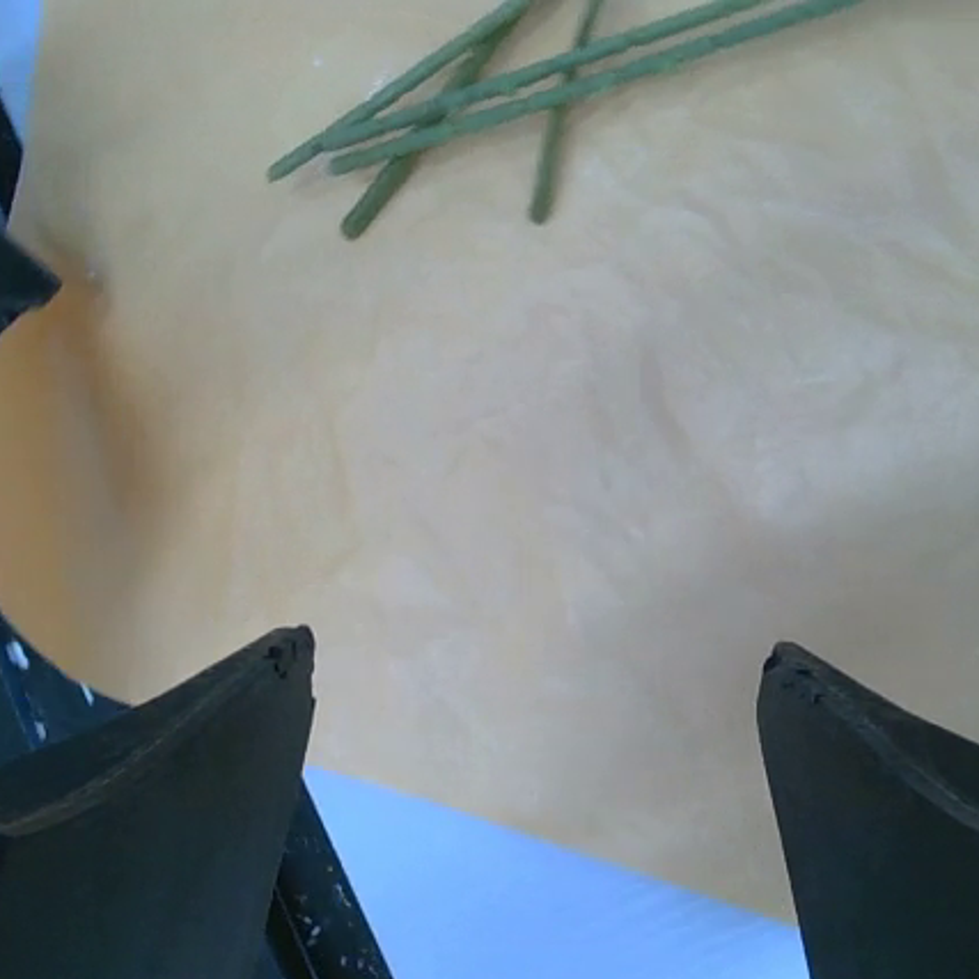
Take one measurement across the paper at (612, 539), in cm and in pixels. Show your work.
Physical span ≈ 21.7 cm
Edge pixels: (612, 97), (612, 858)
Apparent span = 858 - 97 = 761 px
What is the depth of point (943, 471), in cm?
22.4
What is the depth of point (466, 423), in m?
0.272
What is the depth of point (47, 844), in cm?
7.3
